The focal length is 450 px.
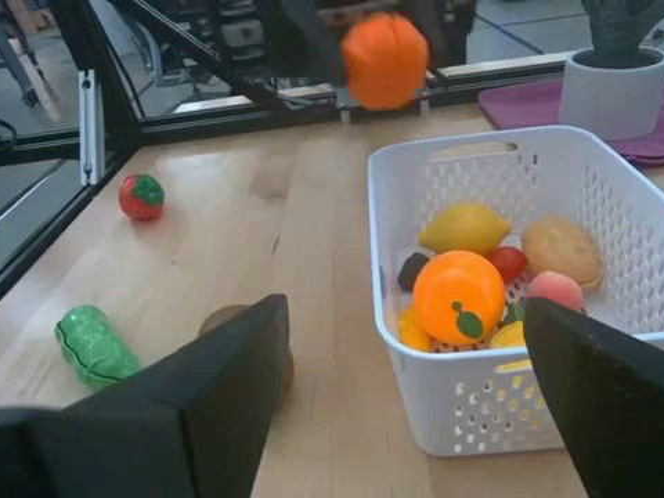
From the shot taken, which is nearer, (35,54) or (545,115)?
(545,115)

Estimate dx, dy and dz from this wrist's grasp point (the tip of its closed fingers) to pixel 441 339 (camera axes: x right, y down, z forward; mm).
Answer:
(44, 35, 149)

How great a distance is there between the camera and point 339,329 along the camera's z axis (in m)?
0.299

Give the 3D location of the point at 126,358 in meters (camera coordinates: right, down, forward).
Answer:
(-0.124, 0.067, 0.284)

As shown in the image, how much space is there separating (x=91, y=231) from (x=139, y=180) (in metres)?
0.072

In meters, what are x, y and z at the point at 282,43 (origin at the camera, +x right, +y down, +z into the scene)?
(-0.031, -0.131, 0.288)

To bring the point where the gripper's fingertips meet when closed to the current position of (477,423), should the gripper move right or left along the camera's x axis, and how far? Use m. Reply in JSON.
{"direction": "right", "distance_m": 0.042}

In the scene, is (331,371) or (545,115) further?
(545,115)

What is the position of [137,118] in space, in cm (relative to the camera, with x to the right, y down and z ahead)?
(-26.4, -17.9, 63.7)

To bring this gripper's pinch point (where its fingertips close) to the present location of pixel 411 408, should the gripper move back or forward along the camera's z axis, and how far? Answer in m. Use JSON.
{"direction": "forward", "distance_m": 0.087}

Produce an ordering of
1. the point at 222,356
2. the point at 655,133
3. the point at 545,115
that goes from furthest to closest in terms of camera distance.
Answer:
the point at 545,115 > the point at 655,133 > the point at 222,356

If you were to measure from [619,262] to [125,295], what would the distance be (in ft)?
1.160

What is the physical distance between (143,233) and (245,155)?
0.559 feet

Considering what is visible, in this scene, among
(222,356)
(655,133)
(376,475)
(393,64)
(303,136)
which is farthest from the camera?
(303,136)

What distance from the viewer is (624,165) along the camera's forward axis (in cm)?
24.2

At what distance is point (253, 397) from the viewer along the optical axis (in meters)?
0.085

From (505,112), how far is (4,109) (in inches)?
162.86

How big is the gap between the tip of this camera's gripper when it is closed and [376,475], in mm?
137

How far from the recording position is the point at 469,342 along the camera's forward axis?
0.250 meters

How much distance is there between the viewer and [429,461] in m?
0.213

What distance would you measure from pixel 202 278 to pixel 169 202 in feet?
0.516

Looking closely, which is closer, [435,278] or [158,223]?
[435,278]

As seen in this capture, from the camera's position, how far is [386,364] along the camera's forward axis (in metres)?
0.268

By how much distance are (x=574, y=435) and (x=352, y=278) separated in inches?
10.06

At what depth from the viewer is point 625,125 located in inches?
16.78

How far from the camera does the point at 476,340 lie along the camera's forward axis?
0.815ft

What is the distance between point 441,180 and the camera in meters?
0.319
